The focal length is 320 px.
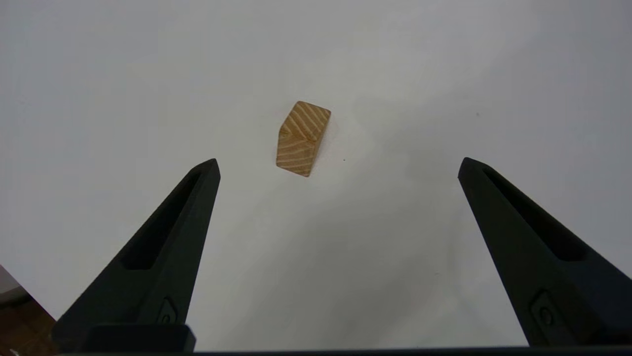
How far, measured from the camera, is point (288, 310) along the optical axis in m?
0.230

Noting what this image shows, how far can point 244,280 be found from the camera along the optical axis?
0.758 feet

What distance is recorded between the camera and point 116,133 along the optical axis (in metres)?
0.231

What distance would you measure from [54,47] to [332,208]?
0.235 m

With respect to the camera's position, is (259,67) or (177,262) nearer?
(177,262)

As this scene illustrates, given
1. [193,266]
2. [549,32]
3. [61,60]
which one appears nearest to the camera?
[193,266]

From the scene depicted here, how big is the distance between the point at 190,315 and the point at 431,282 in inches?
6.99

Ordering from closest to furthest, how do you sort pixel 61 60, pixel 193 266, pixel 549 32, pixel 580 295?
pixel 580 295, pixel 193 266, pixel 549 32, pixel 61 60

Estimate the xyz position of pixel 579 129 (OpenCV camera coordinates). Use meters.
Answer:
(0.170, -0.035, 0.207)

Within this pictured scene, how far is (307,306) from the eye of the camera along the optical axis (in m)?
0.229

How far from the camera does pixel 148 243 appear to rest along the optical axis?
82 mm

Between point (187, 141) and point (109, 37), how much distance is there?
0.308 feet

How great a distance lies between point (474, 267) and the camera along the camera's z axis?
0.218 metres

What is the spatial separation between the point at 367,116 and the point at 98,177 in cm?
20.2

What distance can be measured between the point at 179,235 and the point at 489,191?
9.3 centimetres

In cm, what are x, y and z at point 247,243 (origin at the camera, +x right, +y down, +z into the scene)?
(-5.3, 4.4, 22.9)

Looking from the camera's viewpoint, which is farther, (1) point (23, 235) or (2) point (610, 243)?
(1) point (23, 235)

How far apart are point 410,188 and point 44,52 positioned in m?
0.282

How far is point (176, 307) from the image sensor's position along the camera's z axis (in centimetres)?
7.9

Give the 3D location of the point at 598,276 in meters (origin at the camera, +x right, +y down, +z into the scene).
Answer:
(0.062, 0.021, 0.070)

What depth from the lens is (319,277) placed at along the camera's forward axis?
0.227 metres

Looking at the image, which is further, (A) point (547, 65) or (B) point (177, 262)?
(A) point (547, 65)

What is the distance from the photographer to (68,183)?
23.7 cm
